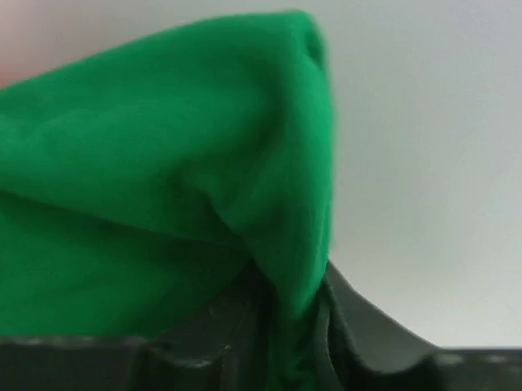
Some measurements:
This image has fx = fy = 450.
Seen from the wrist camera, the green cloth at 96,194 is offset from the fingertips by 2.2 inches left.
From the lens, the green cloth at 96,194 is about 5.2 inches away.
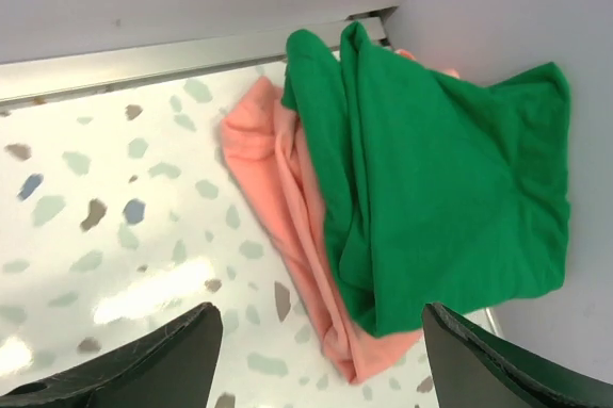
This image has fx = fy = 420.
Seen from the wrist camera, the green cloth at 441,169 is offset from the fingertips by 3.4 inches right.
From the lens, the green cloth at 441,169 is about 12.0 inches away.
